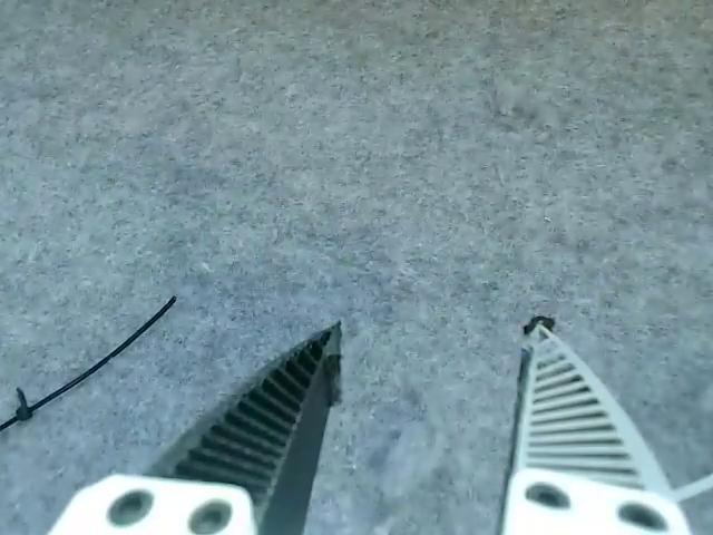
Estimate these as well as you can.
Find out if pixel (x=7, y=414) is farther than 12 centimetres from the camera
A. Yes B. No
A.

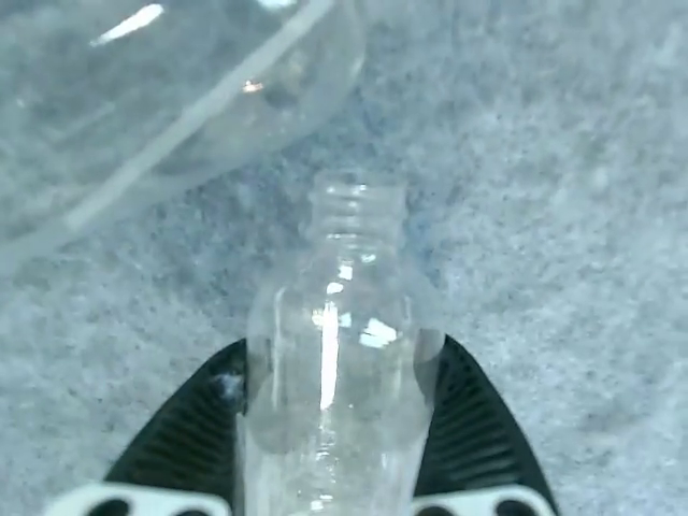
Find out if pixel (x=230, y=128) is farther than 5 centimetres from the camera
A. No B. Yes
B.

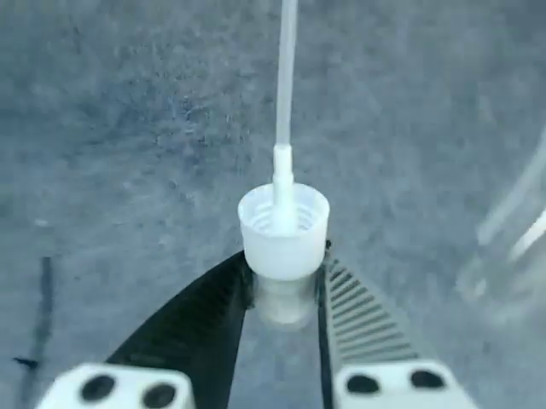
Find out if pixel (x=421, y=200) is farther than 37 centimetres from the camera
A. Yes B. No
B.

